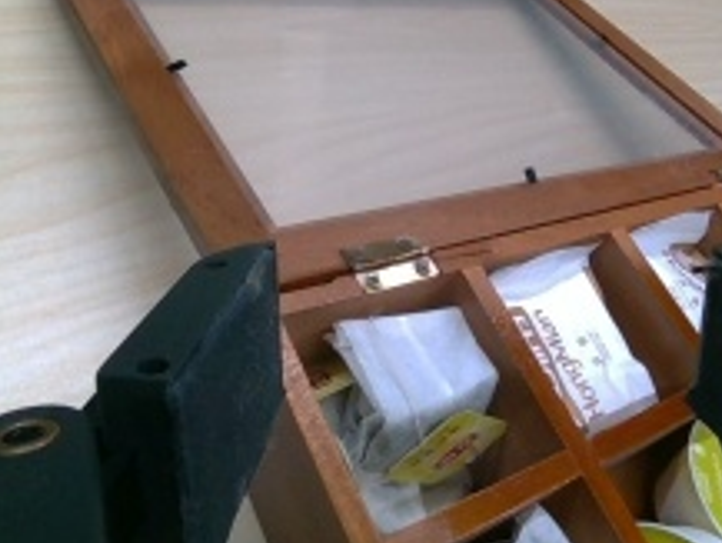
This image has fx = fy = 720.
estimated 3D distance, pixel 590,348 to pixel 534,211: 4.7 cm
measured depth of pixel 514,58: 36.6 cm
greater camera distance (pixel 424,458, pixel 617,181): pixel 617,181
